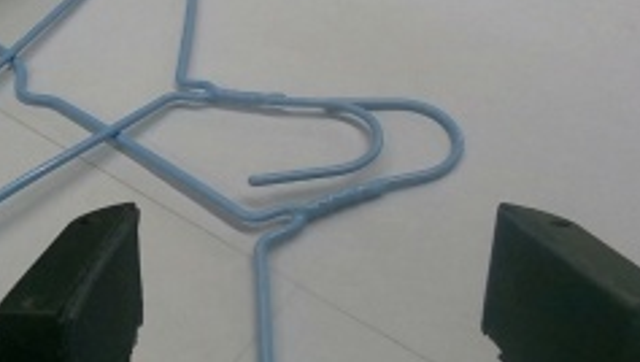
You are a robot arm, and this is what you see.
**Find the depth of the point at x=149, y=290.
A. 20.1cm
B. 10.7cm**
A

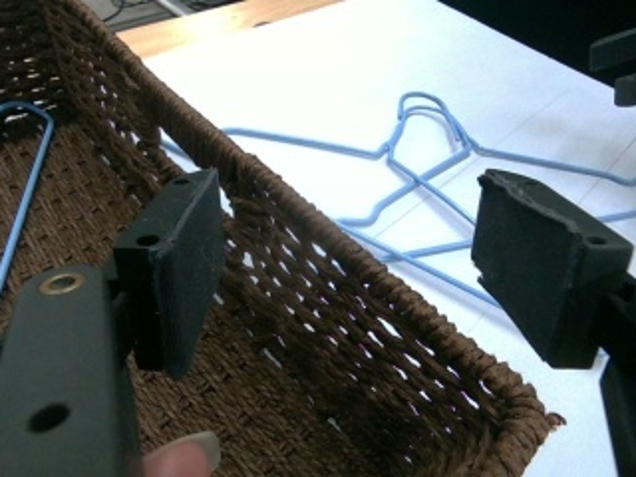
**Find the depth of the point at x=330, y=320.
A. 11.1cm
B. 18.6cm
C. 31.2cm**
B

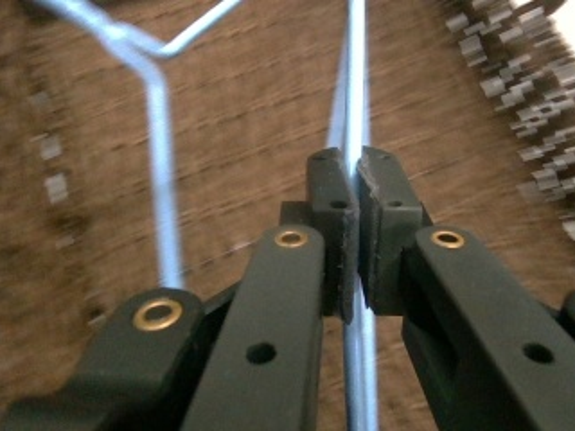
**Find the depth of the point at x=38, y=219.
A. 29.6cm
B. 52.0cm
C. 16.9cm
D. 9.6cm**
C

